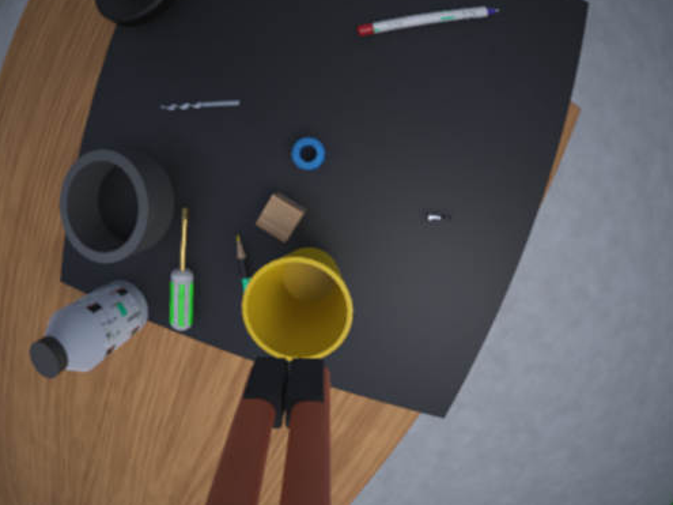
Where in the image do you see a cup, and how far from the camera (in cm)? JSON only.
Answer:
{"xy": [298, 305], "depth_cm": 31.8}

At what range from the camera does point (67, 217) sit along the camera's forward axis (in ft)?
0.899

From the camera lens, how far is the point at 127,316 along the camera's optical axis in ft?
0.989

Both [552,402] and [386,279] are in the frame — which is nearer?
[386,279]

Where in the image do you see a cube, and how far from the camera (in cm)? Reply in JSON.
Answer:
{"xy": [280, 217], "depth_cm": 29.2}

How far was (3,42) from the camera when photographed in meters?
0.885

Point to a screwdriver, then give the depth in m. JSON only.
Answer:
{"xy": [181, 285], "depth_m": 0.311}

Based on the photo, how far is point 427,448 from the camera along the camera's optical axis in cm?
112.6

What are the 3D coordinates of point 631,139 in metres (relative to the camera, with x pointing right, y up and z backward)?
(0.896, 0.343, -0.913)

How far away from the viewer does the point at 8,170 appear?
12.38 inches

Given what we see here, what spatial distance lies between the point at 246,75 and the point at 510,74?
0.732 ft

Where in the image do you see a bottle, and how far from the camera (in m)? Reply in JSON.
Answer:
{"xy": [90, 330], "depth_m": 0.250}

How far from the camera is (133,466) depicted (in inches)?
15.10

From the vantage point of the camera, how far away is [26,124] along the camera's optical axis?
30.4cm

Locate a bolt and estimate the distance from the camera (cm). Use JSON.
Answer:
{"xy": [438, 217], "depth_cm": 30.9}

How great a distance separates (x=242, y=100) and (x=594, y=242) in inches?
42.73

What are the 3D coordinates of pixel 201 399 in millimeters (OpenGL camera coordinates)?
(-134, -148, -357)

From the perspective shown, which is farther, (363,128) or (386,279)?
(386,279)

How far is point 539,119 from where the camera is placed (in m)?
0.295

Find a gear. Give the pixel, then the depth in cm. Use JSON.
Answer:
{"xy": [298, 154], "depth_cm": 28.9}

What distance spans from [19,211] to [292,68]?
32.7 cm

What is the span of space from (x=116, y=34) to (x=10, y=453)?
62.3 centimetres
